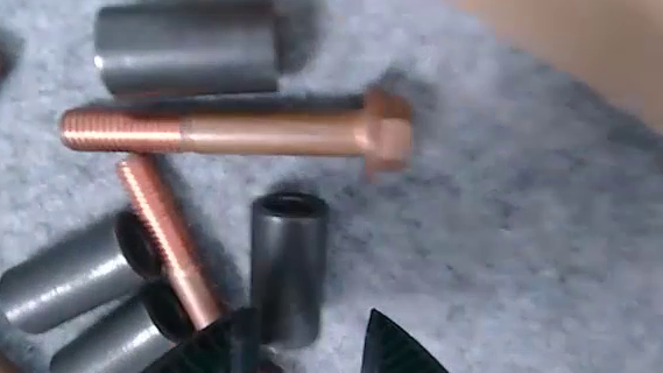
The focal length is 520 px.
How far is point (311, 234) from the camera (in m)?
0.115
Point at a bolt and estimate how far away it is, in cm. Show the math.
Pixel: (374, 132)
Opposite edges: (75, 150), (412, 127)
Apparent size = √((412 - 75)² + (150 - 127)²) = 338 px
Actual size ≈ 7.3 cm
Depth = focal length · actual size / apparent size = 520 · 7.3 / 338 = 11.2 cm
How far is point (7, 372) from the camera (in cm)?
13.9
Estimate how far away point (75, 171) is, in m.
0.125
